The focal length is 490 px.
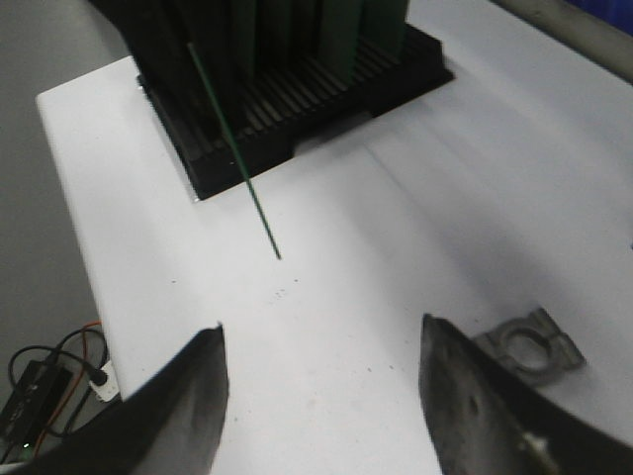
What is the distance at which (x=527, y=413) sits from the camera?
74mm

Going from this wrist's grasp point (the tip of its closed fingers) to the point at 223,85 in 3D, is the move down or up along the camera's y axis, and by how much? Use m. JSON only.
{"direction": "up", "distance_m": 0.082}

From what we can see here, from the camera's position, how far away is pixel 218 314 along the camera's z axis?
35.5 centimetres

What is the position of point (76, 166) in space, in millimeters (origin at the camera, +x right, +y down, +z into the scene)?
(-227, -57, 471)

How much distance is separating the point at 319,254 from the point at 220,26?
22.8cm

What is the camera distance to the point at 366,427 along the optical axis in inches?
11.63

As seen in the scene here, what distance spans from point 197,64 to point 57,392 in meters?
1.230

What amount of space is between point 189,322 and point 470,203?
9.10 inches

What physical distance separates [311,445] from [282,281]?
11.6 centimetres

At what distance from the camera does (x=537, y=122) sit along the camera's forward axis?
42.1 cm

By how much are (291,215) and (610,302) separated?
233mm

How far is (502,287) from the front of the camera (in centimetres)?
33.6

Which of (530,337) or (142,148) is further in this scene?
(142,148)

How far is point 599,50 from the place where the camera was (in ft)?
1.459

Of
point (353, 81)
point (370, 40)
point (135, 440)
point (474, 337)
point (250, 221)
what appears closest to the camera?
point (135, 440)

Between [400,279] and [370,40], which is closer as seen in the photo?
[400,279]

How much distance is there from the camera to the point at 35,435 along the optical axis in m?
1.115

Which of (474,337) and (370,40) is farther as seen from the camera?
(370,40)

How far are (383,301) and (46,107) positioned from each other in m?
0.432

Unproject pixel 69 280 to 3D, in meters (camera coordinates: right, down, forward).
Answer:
(-0.667, 0.148, 1.343)

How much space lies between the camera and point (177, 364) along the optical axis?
0.306 feet

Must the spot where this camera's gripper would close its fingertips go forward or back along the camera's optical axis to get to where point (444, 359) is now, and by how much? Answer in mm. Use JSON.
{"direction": "back", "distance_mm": 21}

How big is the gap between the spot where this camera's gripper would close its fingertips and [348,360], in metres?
0.213

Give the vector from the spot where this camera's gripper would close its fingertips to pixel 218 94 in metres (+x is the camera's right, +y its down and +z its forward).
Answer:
(-0.037, -0.079, 0.059)

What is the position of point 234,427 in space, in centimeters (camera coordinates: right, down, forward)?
(-4.9, 12.5, 30.6)

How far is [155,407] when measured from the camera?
80mm

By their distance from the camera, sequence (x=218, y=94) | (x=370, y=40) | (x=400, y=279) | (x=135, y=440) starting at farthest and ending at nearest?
(x=370, y=40) > (x=400, y=279) > (x=218, y=94) > (x=135, y=440)
